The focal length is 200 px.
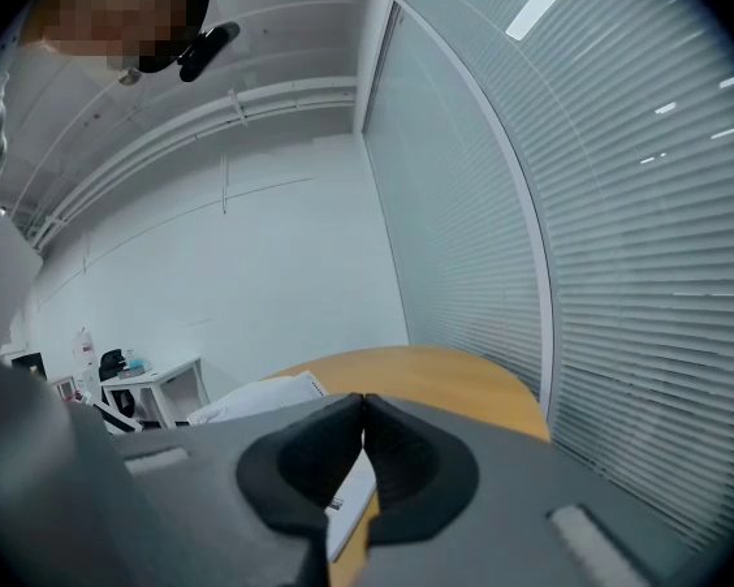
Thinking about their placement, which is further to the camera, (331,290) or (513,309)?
(331,290)

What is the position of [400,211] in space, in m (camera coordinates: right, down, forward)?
(0.208, -0.515, 1.176)

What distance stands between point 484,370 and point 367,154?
1731 mm

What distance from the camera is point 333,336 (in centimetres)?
162.7

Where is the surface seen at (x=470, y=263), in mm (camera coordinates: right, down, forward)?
(380, -112, 673)

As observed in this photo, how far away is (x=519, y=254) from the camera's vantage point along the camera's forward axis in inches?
18.00

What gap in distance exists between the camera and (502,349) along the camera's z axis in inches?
22.48

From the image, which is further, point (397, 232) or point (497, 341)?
point (397, 232)

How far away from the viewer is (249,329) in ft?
5.066

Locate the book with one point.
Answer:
(259, 402)

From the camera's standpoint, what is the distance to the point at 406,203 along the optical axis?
1.067 meters

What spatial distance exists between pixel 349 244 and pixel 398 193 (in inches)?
26.32

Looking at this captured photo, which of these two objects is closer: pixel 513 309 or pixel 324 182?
pixel 513 309

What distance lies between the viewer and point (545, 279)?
0.371m

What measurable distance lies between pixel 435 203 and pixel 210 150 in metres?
2.433

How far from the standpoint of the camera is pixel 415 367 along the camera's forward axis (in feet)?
2.152

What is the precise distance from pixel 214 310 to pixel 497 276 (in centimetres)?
203.3

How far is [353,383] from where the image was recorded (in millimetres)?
627
